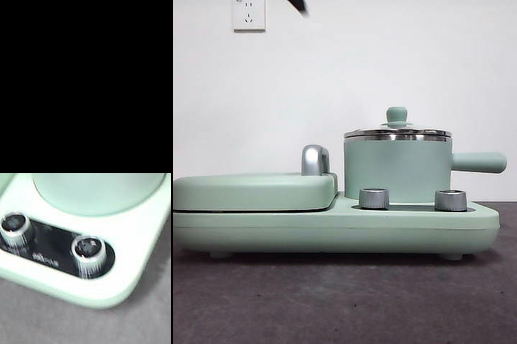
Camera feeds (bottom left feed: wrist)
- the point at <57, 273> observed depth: 36.7 cm
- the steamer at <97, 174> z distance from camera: 35.5 cm
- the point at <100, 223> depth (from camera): 39.9 cm
